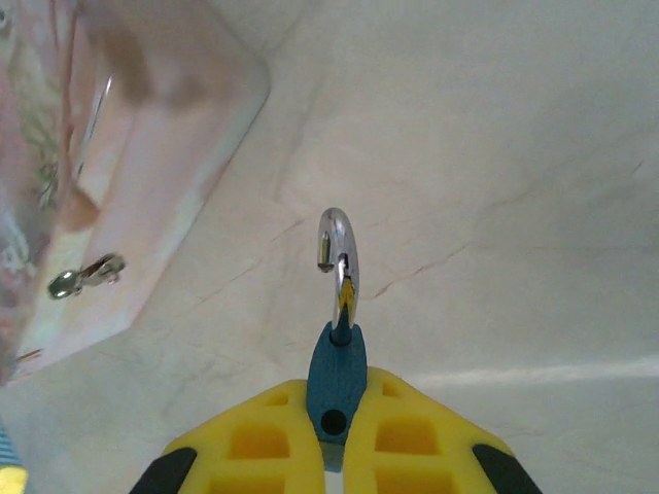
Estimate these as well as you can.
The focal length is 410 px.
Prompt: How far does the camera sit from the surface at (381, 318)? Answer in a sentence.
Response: I'd estimate 19.6 centimeters.

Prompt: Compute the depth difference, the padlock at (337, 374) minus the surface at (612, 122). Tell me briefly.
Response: Estimated -4.8 centimeters.

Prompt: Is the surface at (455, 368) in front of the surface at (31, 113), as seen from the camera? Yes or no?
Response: no

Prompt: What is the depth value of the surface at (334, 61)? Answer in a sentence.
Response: That's 17.4 centimeters.

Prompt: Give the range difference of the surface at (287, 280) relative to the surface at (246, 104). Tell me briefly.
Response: About 2.9 centimeters further away.

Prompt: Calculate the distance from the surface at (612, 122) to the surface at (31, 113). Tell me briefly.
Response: About 20.6 centimeters apart.

